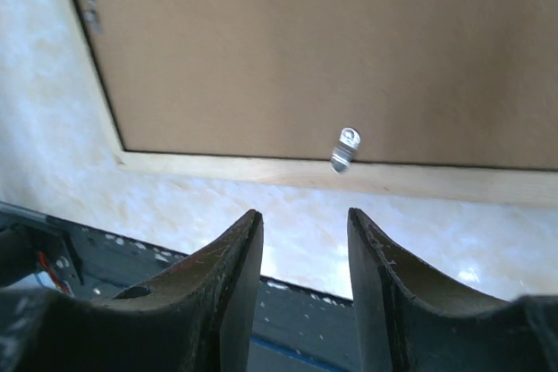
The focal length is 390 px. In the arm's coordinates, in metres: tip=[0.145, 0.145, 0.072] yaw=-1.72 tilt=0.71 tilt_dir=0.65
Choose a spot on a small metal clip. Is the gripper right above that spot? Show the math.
Small metal clip: at (347, 146)
Where the gripper would land: (357, 170)
Offset right in the image ≈ -0.007 m
Offset up in the image ≈ 0.011 m
Image right, in the arm's axes = (cos(yaw), sin(yaw)) = (cos(-1.72), sin(-1.72)) = (-0.149, -0.989)
Image up, in the arm's axes = (-sin(yaw), cos(yaw)) = (0.989, -0.149)
Move = offset right × image right + offset up × image up = -0.007 × (-0.149, -0.989) + 0.011 × (0.989, -0.149) = (0.012, 0.005) m
New position = tip + move = (0.145, 0.145) + (0.012, 0.005) = (0.157, 0.150) m
Length of the move = √(0.012² + 0.005²) = 0.013 m
Lined up (within 0.02 m)? 0.013 < 0.02, so yes
